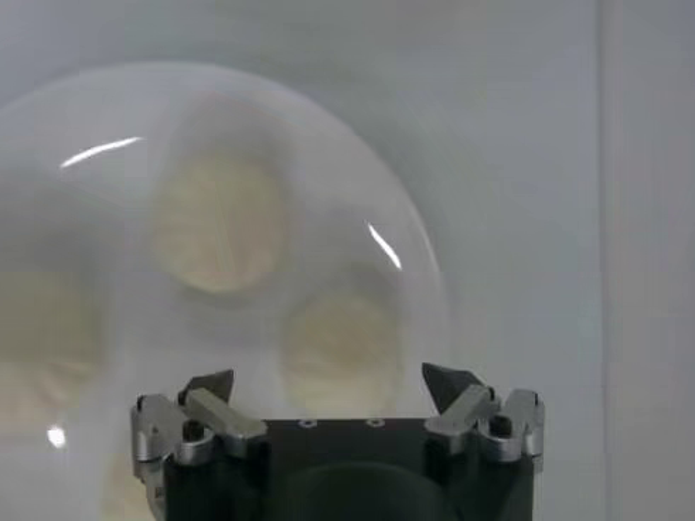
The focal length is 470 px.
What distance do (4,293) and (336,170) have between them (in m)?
0.20

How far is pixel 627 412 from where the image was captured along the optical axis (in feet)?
1.34

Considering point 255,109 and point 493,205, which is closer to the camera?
point 255,109

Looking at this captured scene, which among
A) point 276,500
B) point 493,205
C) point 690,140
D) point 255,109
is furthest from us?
point 690,140

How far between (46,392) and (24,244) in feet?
0.26

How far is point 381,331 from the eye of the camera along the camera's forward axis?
319 mm

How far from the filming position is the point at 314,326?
0.987 ft

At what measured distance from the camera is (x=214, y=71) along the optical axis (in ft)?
0.91

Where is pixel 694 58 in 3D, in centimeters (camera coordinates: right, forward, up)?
(33.3, 47.9, 19.4)

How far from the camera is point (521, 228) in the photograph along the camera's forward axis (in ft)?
1.25

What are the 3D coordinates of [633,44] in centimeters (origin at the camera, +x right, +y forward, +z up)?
(25.7, 44.4, 19.5)

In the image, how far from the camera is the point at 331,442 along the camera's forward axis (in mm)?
153

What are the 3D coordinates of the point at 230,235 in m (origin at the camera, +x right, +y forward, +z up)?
(-0.073, 0.282, 0.015)

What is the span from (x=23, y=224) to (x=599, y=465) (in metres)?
0.46

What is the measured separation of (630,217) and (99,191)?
0.43 m

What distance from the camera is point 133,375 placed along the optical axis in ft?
0.83

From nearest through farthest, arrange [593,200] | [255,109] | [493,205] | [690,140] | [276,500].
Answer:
[276,500], [255,109], [493,205], [593,200], [690,140]

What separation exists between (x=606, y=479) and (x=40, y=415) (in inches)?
16.94

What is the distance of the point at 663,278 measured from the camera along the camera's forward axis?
438 mm

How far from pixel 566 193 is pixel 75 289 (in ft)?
1.23

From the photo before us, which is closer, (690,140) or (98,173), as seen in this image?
(98,173)

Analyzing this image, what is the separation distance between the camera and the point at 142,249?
26.1 cm

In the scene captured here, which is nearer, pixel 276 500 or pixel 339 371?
pixel 276 500
